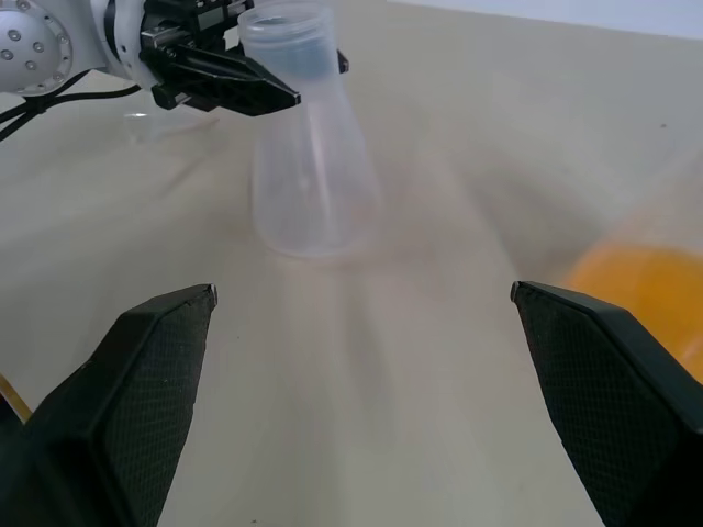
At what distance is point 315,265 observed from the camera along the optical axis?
271mm

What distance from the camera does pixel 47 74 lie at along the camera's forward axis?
0.240 metres

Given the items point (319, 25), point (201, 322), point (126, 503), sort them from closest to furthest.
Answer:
point (126, 503)
point (201, 322)
point (319, 25)

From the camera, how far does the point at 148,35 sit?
0.219 meters

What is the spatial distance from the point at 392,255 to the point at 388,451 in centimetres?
12.2

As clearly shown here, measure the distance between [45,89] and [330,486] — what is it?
26.4 centimetres

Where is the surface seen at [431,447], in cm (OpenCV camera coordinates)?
(3.8, 8.3, 19.3)

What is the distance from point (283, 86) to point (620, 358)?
0.607ft

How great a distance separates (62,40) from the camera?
0.235 meters

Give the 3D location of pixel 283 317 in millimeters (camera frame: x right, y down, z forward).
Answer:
(-35, 31, 246)

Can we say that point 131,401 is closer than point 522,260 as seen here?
Yes

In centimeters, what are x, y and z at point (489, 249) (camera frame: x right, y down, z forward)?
(9.2, -0.9, 27.7)

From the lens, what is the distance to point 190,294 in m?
0.092

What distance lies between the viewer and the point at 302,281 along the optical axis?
0.263 metres

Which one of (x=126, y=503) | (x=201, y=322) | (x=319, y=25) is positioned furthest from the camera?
(x=319, y=25)

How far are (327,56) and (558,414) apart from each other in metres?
0.199

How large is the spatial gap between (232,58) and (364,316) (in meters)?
0.149

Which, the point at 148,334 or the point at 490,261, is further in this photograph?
the point at 490,261

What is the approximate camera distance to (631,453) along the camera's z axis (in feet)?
0.204

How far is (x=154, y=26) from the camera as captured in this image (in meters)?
0.222

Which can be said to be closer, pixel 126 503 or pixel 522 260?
pixel 126 503

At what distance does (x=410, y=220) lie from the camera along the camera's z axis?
0.970 ft

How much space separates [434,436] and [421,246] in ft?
0.401
